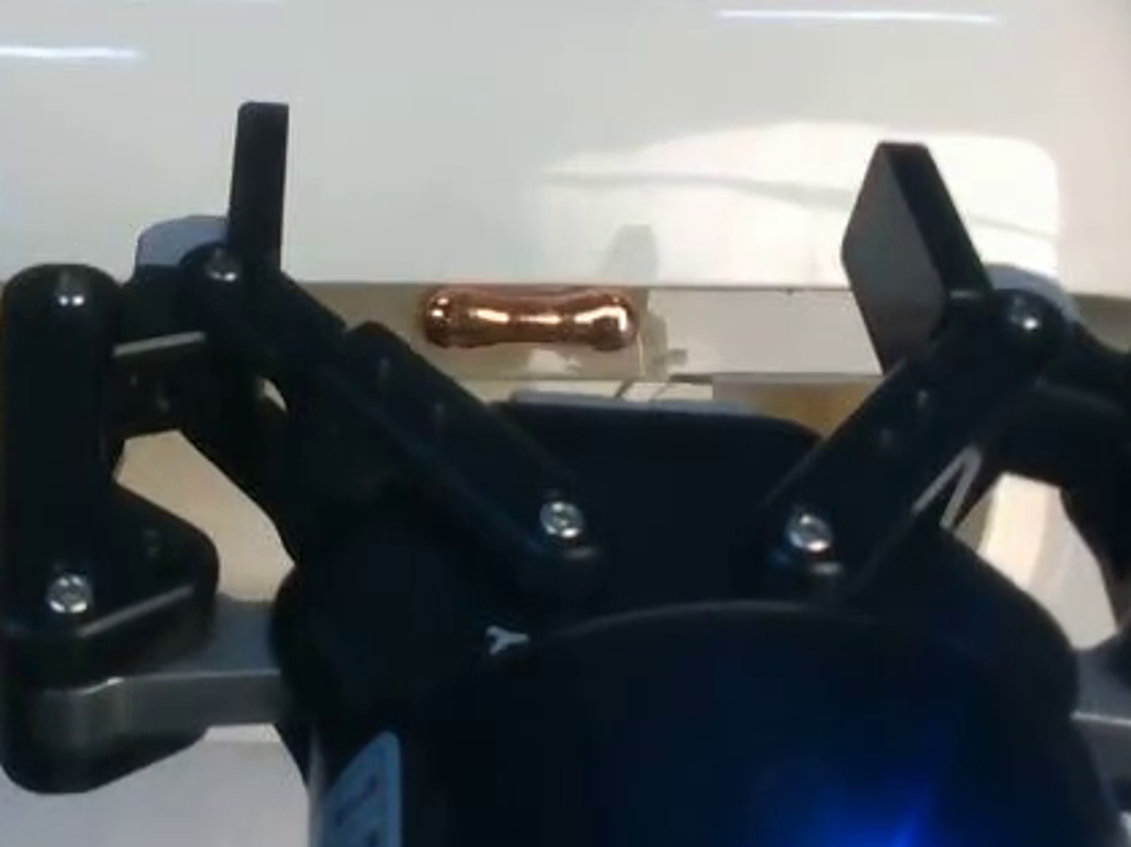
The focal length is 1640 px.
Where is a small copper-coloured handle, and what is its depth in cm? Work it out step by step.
Location: (460, 319)
Edge pixels: (422, 316), (638, 319)
Size in pixels = √((638 − 422)² + (319 − 316)²) = 216 px
Real size ≈ 4.3 cm
Depth = focal length × real size ÷ size in pixels = 1640 × 4.3 ÷ 216 = 32.6 cm
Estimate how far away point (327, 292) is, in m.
0.327
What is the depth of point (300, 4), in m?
0.341
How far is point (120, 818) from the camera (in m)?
0.599
